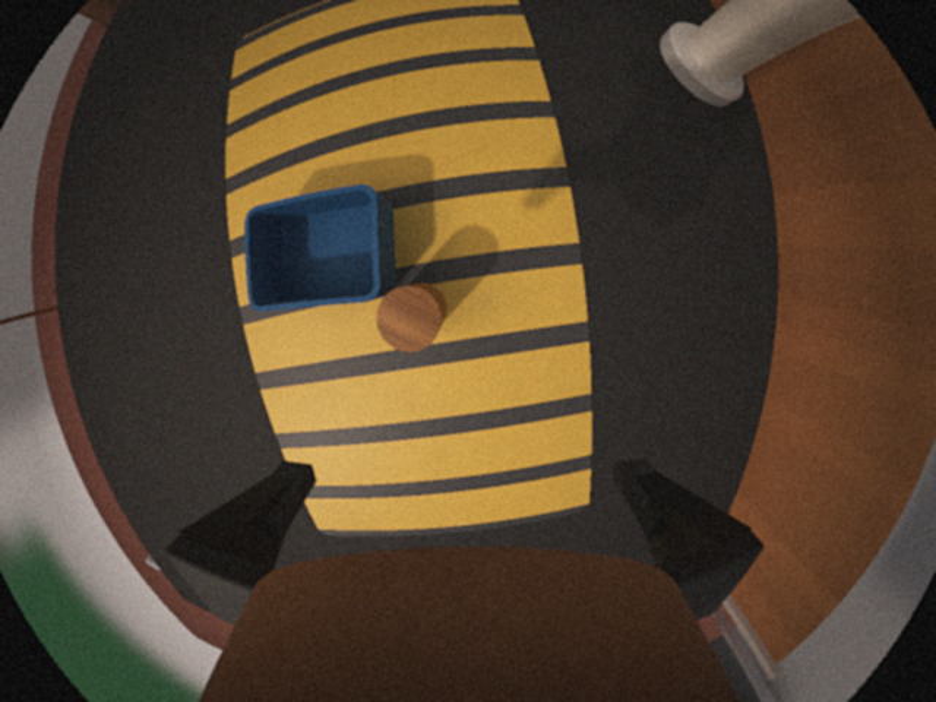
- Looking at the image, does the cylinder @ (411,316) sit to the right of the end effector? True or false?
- false
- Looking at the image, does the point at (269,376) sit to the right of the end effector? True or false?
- false
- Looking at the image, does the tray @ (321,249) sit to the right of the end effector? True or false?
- false
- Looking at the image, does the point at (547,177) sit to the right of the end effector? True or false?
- true
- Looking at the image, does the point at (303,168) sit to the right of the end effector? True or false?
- false
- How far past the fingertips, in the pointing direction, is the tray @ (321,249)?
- ~14.2 cm
